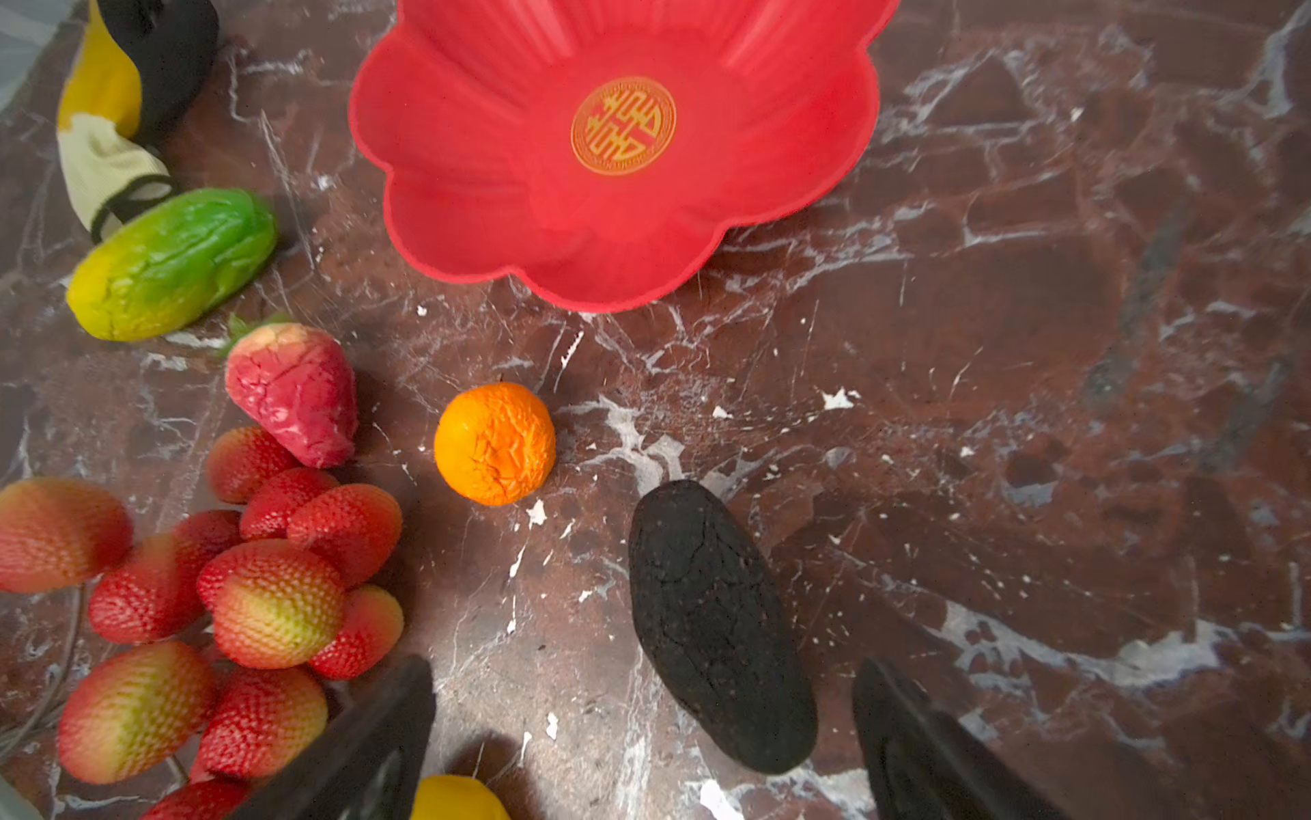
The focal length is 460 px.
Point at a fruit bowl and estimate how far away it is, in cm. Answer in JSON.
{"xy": [575, 134], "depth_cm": 26.1}
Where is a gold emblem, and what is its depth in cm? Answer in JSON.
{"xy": [625, 121], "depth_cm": 25.7}
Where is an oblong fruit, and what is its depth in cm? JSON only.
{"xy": [143, 698], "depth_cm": 14.4}
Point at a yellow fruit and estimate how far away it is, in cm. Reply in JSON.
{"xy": [494, 448], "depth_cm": 18.5}
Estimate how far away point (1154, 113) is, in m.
0.204
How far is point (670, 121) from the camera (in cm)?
25.1
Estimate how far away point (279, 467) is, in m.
0.224
